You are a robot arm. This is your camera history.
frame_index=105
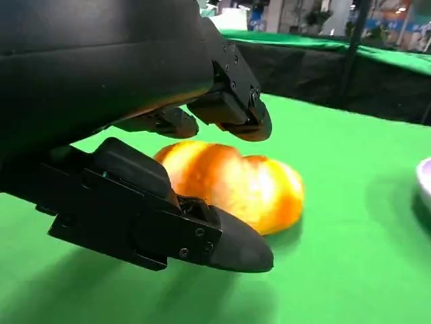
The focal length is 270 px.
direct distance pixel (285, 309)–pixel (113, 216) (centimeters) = 9.3
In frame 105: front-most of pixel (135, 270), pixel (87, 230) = pixel (87, 230)
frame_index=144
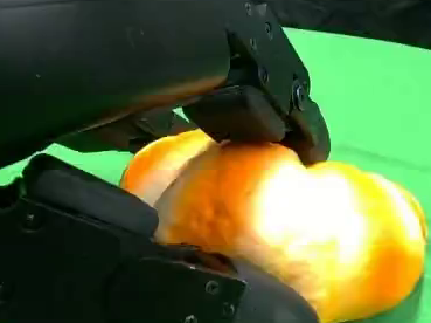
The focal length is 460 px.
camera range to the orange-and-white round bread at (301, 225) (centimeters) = 12.5
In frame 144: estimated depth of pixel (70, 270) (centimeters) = 8.3
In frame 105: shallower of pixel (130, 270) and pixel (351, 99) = pixel (130, 270)
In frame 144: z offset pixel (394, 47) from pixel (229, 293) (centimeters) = 41.1
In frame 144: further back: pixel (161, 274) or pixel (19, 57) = pixel (161, 274)
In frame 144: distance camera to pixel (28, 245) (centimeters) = 8.0
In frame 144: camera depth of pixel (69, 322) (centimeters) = 8.3
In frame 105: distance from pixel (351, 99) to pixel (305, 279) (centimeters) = 83.5
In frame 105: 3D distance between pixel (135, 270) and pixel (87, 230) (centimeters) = 7.2
